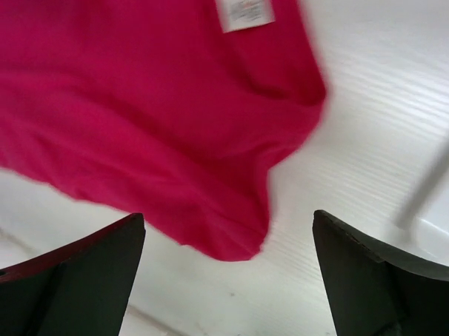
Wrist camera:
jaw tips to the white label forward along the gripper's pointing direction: 149mm.
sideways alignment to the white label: Right 7mm.
